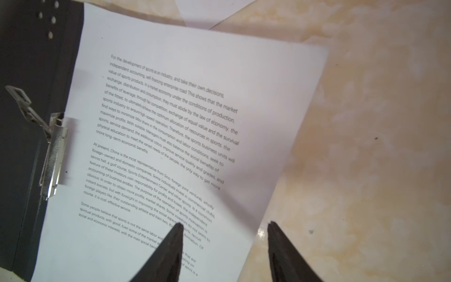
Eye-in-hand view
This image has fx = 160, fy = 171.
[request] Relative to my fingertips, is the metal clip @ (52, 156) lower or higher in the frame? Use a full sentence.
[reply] The metal clip @ (52, 156) is higher in the frame.
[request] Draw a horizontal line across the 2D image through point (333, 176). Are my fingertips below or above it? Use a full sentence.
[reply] In the 2D image, the fingertips are below point (333, 176).
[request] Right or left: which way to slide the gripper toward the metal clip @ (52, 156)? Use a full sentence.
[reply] With respect to the fingers, the metal clip @ (52, 156) is located on the left.
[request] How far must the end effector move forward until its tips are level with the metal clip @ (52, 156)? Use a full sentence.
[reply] Measured along the approach axis, the fingertips are short of the metal clip @ (52, 156) by 6.8 cm.
